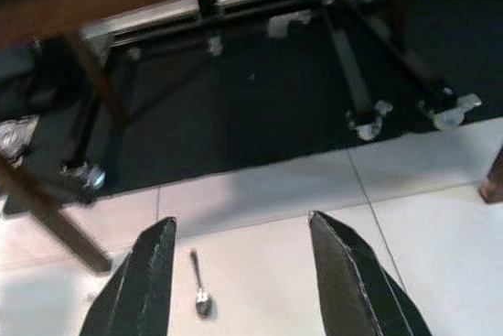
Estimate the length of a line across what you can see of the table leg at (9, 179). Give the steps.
Real size ≈ 4.5 cm
Endpoints: (3, 187), (20, 167)
Apparent size = √((20 - 3)² + (187 - 167)²) = 26 px
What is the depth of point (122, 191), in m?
1.062
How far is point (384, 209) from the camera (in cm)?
85.1
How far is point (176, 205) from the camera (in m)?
0.992
